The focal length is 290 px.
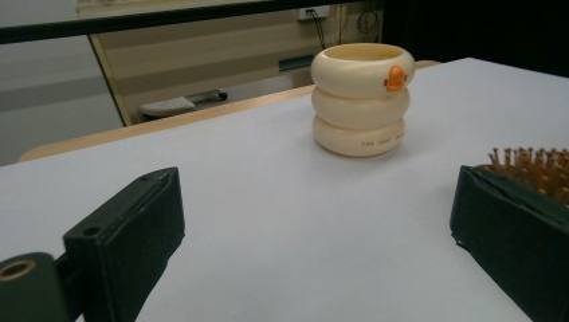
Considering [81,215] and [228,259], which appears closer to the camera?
[228,259]

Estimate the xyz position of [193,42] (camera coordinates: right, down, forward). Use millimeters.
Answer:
(-409, -537, 1312)

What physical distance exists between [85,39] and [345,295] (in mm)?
1355

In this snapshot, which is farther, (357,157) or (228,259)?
(357,157)

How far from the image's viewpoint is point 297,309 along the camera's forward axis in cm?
17.1

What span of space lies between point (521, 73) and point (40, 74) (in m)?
1.49

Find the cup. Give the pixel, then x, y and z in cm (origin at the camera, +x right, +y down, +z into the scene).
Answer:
(360, 101), at (7.2, -5.6, 27.3)

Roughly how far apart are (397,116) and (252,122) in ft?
0.63

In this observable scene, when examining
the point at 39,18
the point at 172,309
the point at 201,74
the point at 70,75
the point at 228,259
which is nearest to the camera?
the point at 172,309

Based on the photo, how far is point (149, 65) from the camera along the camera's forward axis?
50.54 inches

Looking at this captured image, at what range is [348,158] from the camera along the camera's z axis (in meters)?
0.31

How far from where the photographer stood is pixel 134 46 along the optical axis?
4.006ft

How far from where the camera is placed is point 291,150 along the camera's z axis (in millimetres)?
330

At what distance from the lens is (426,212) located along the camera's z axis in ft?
0.76

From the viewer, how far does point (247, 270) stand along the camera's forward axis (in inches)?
7.73

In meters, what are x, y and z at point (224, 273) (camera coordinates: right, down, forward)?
(-0.040, 0.076, 0.195)

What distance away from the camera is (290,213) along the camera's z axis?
241 millimetres

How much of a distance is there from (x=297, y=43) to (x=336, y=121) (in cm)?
136.0
